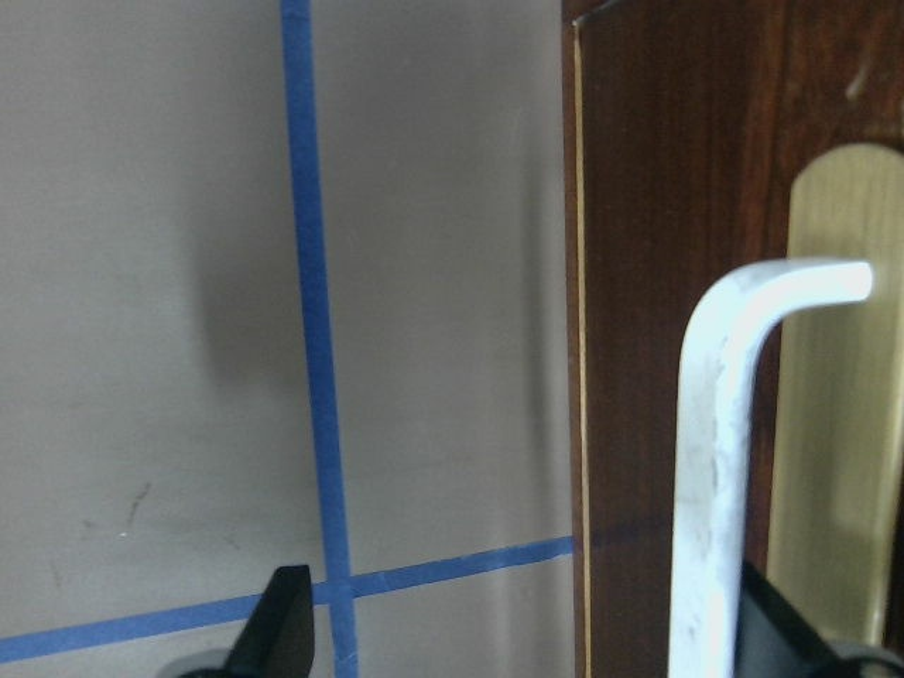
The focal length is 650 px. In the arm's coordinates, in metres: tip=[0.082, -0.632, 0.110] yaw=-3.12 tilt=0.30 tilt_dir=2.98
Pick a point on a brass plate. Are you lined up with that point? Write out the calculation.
Brass plate: at (832, 423)
Spot straight below the gripper: (405, 438)
Offset right in the picture ≈ 0.062 m
Offset up in the picture ≈ 0.041 m
Picture right, in the arm's axes = (cos(yaw), sin(yaw)) = (cos(-3.12), sin(-3.12)) = (-1.000, -0.022)
Picture up, in the arm's axes = (-sin(yaw), cos(yaw)) = (0.022, -1.000)
Move = offset right × picture right + offset up × picture up = 0.062 × (-1.000, -0.022) + 0.041 × (0.022, -1.000) = (-0.061, -0.042) m
New position = tip + move = (0.082, -0.632) + (-0.061, -0.042) = (0.021, -0.674) m
Length of the move = √((-0.061)² + (-0.042)²) = 0.074 m
Lined up (within 0.02 m)? 0.074 ≥ 0.02, so no
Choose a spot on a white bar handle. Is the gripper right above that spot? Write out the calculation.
White bar handle: at (714, 466)
Spot straight below the gripper: (405, 438)
Offset right in the picture ≈ 0.031 m
Offset up in the picture ≈ 0.036 m, ignoring height (the point only appears below the landing spot because of the viewpoint)
Picture right, in the arm's axes = (cos(yaw), sin(yaw)) = (cos(-3.12), sin(-3.12)) = (-1.000, -0.022)
Picture up, in the arm's axes = (-sin(yaw), cos(yaw)) = (0.022, -1.000)
Move = offset right × picture right + offset up × picture up = 0.031 × (-1.000, -0.022) + 0.036 × (0.022, -1.000) = (-0.030, -0.037) m
New position = tip + move = (0.082, -0.632) + (-0.030, -0.037) = (0.052, -0.669) m
Length of the move = √((-0.030)² + (-0.037)²) = 0.048 m
Lined up (within 0.02 m)? 0.048 ≥ 0.02, so no
